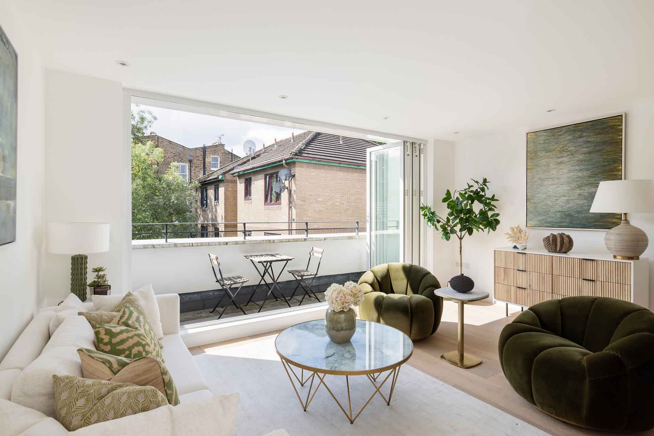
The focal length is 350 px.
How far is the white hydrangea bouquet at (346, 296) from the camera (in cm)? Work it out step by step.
Edge pixels: (324, 296), (363, 296)
True size ≈ 27.4 cm
Size in pixels = 363 - 324 = 39 px
Depth = focal length · true size / size in pixels = 350 · 27.4 / 39 = 245.9 cm
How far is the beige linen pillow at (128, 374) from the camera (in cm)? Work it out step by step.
Edge pixels: (79, 354), (175, 385)
True size ≈ 38.5 cm
Size in pixels = √((175 - 79)² + (385 - 354)²) = 101 px
Depth = focal length · true size / size in pixels = 350 · 38.5 / 101 = 133.4 cm
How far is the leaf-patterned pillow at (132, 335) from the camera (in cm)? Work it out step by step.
Edge pixels: (94, 341), (159, 341)
True size ≈ 31.6 cm
Size in pixels = 159 - 94 = 65 px
Depth = focal length · true size / size in pixels = 350 · 31.6 / 65 = 170.2 cm
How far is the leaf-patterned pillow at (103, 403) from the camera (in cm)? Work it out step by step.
Edge pixels: (54, 398), (169, 404)
True size ≈ 35.7 cm
Size in pixels = √((169 - 54)² + (404 - 398)²) = 115 px
Depth = focal length · true size / size in pixels = 350 · 35.7 / 115 = 108.7 cm
